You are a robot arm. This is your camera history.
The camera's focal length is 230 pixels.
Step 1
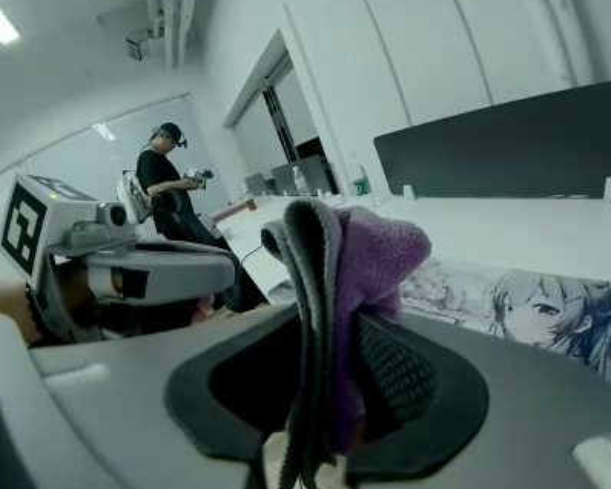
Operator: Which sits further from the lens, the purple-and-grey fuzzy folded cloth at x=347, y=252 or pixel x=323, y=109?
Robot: pixel x=323, y=109
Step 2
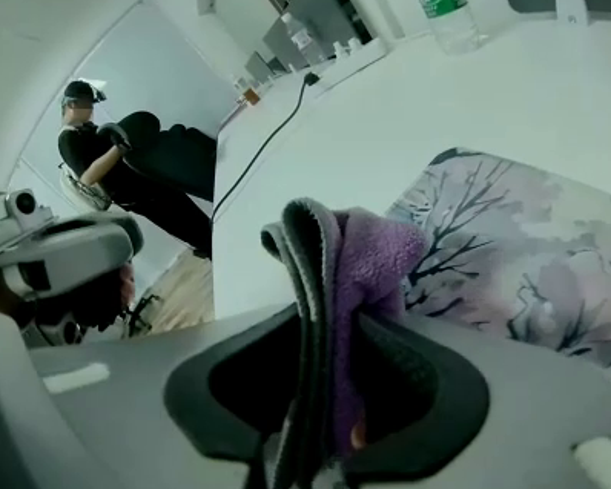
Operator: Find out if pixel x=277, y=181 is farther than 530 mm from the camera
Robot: no
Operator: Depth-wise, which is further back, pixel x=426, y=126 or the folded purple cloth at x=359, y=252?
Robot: pixel x=426, y=126
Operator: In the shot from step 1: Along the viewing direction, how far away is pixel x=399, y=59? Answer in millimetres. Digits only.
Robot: 582
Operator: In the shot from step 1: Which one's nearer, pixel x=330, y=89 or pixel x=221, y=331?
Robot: pixel x=221, y=331
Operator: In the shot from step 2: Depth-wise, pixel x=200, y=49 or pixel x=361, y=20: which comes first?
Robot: pixel x=361, y=20
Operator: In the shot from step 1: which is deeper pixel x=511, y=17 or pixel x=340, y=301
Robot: pixel x=511, y=17
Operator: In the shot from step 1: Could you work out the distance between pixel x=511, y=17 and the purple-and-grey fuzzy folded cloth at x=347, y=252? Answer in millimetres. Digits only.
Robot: 736
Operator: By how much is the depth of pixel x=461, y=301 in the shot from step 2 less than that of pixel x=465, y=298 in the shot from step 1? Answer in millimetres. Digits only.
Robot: 212
